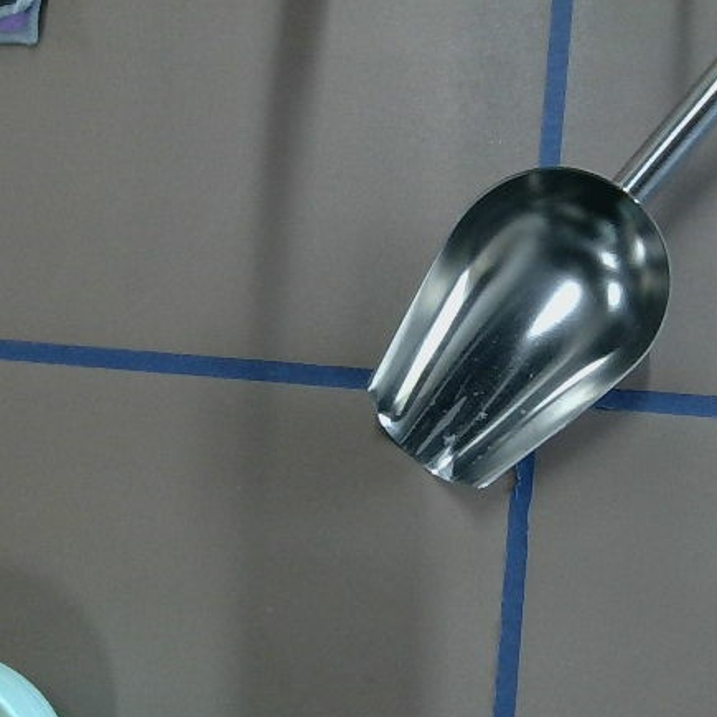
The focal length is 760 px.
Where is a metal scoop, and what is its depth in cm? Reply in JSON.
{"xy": [538, 307], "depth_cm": 33.6}
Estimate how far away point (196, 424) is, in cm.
36.6
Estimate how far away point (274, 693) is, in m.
0.35
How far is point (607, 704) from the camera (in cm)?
34.6
